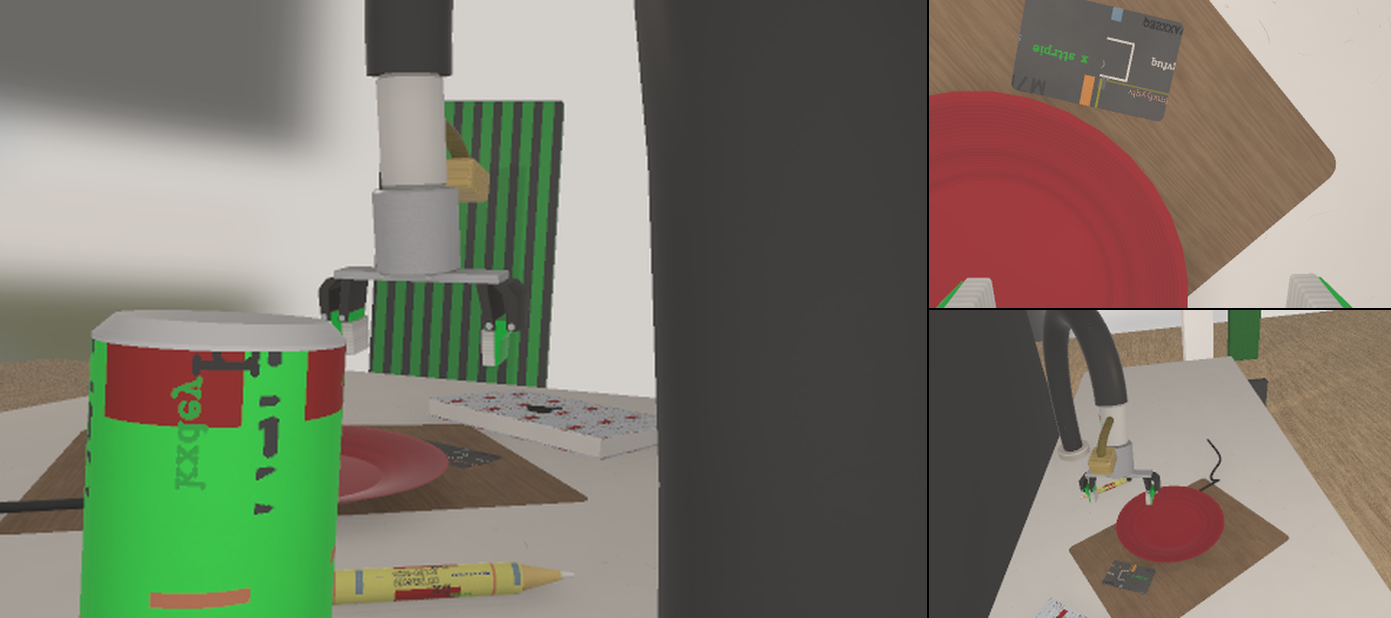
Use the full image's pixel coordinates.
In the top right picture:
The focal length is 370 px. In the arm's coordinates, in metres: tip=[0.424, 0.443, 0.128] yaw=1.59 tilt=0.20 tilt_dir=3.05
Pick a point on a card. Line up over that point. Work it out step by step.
Card: pixel (1096, 54)
Spot straight below the gripper: (1136, 240)
Offset right in the picture ~ -0.019 m
Offset up in the picture ~ 0.100 m
Picture right, in the arm's axes = (cos(yaw), sin(yaw)) = (cos(1.59), sin(1.59)) = (-0.019, 1.000)
Picture up, in the arm's axes = (-sin(yaw), cos(yaw)) = (-1.000, -0.019)
Move = offset right * picture right + offset up * picture up = -0.019 * (-0.019, 1.000) + 0.100 * (-1.000, -0.019) = (-0.100, -0.021) m
New position = tip + move = (0.424, 0.443) + (-0.100, -0.021) = (0.324, 0.422) m
Length of the move = sqrt((-0.100)**2 + (-0.021)**2) = 0.102 m
Already lined up (within 0.02 m)? 0.102 >= 0.02, so no
